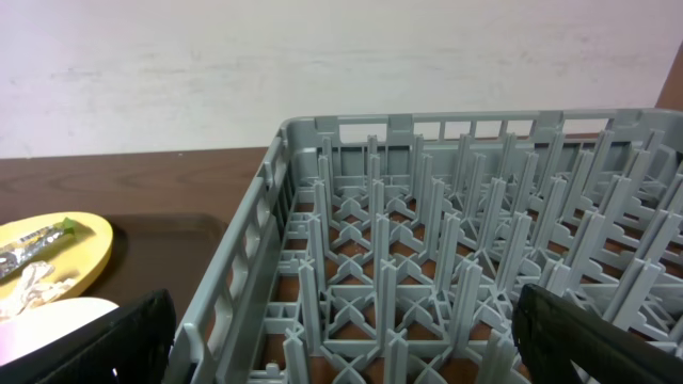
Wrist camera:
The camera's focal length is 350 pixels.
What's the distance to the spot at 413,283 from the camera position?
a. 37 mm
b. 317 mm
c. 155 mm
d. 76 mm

b

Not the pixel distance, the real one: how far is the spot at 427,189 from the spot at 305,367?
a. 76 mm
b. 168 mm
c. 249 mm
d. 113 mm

c

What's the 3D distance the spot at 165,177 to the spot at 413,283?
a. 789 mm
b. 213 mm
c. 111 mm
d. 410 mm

d

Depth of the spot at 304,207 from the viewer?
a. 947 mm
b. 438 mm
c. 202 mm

b

